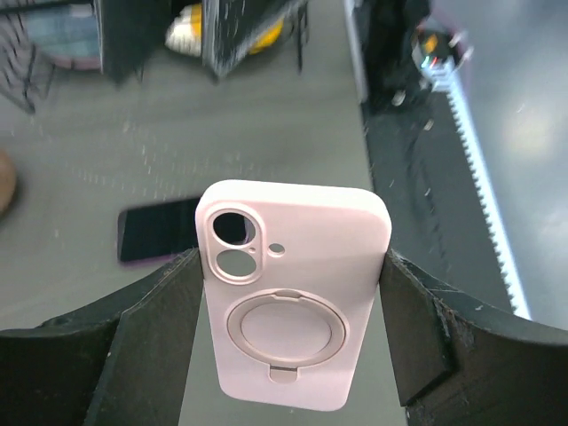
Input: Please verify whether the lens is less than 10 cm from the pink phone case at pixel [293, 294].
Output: No
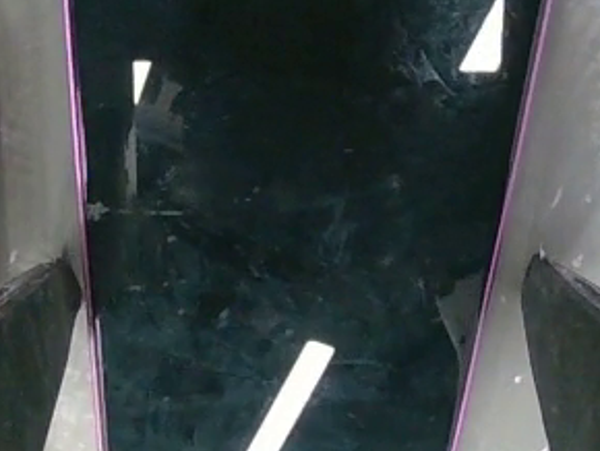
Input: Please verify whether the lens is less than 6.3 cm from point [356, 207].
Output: No
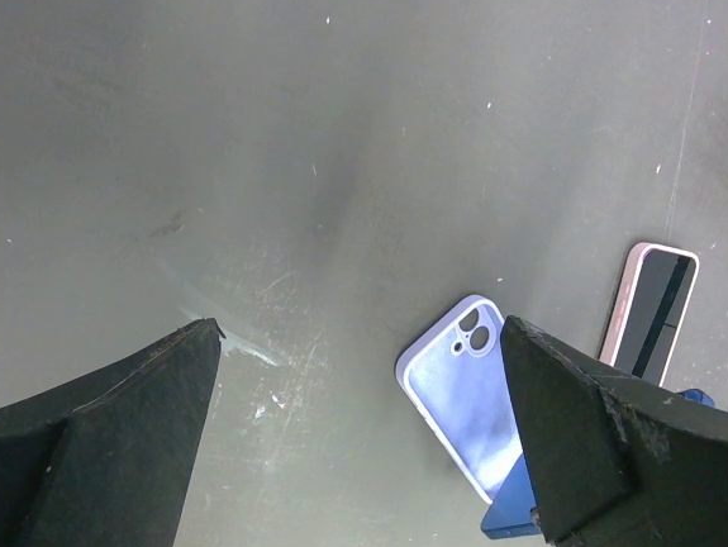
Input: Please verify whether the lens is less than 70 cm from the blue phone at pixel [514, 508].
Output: Yes
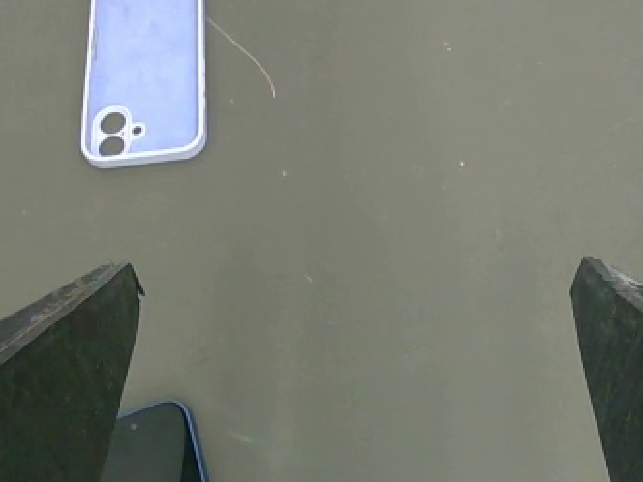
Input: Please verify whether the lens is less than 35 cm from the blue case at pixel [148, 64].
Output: No
